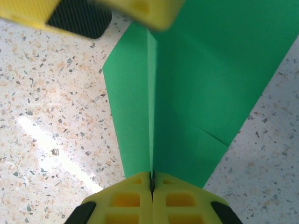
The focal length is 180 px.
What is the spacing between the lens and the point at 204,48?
11.3 centimetres

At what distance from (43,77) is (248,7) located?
0.138 m

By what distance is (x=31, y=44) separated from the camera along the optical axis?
117mm

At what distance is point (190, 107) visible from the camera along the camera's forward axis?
0.369 feet

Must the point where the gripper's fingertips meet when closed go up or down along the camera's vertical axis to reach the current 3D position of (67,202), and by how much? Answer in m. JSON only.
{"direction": "down", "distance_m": 0.022}

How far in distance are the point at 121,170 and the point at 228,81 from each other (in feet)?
0.287

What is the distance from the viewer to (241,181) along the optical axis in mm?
115

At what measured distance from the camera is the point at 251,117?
0.116m

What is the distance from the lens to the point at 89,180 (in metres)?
0.115

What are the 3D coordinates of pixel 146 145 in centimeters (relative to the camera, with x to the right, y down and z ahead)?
(-0.2, 2.0, 11.4)

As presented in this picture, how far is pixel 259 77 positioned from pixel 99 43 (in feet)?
0.343

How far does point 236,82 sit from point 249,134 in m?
0.034

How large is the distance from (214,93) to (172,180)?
0.204 ft

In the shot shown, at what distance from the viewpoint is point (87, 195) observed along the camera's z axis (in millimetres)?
115

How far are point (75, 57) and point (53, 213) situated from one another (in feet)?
0.330

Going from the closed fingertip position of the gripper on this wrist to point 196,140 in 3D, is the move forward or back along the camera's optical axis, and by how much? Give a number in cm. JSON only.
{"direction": "forward", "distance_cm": 2.0}

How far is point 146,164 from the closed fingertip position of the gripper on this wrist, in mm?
21

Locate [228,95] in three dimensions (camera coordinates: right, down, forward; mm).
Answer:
(49, -12, 114)

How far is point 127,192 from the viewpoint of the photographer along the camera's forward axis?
0.071m

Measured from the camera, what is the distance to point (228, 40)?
0.113 m

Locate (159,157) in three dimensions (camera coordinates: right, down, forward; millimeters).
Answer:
(5, 26, 111)

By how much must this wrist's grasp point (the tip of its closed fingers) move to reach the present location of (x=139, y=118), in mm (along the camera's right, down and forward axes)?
(-8, -32, 21)
